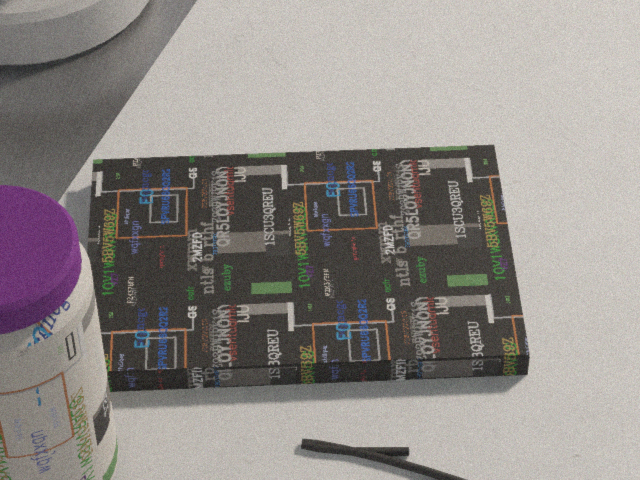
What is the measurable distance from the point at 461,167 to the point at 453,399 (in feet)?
0.434

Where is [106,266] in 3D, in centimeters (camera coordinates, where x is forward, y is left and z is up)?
(79.3, 9.7, -1.2)

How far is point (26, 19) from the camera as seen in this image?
88.8cm

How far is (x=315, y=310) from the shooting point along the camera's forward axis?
77.4 cm

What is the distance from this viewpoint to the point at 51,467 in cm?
67.7

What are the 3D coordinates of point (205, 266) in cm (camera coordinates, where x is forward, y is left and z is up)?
(79.2, 5.2, -1.2)

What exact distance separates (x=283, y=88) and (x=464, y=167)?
0.115 m

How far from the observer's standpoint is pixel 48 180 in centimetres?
85.4

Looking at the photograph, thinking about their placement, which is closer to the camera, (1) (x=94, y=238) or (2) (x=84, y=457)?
(2) (x=84, y=457)

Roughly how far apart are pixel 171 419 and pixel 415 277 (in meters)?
0.129

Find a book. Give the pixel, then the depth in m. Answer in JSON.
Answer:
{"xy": [304, 268], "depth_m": 0.791}

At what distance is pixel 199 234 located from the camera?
0.806 metres

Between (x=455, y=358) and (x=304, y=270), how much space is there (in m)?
0.084

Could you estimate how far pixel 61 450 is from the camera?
67.4 cm

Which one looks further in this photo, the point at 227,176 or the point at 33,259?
the point at 227,176

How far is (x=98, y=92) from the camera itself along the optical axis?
898 millimetres

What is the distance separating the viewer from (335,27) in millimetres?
929

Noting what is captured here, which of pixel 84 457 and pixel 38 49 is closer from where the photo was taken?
pixel 84 457
